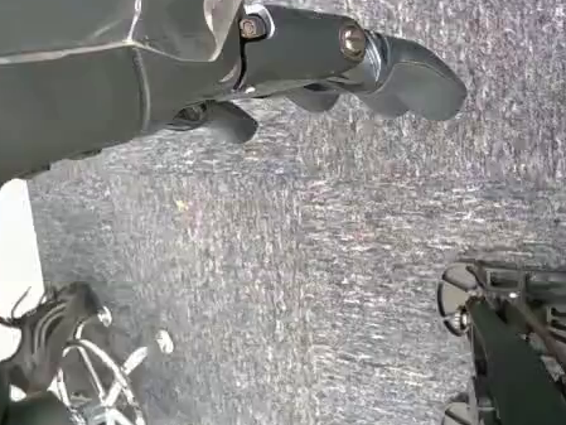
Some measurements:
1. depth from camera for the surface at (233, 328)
around 28.1 inches
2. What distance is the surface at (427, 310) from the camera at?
around 20.5 inches
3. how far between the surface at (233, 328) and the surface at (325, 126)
around 12.0 inches
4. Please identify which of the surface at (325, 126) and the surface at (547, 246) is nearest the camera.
the surface at (547, 246)
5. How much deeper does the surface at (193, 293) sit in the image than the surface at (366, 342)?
around 6.9 inches
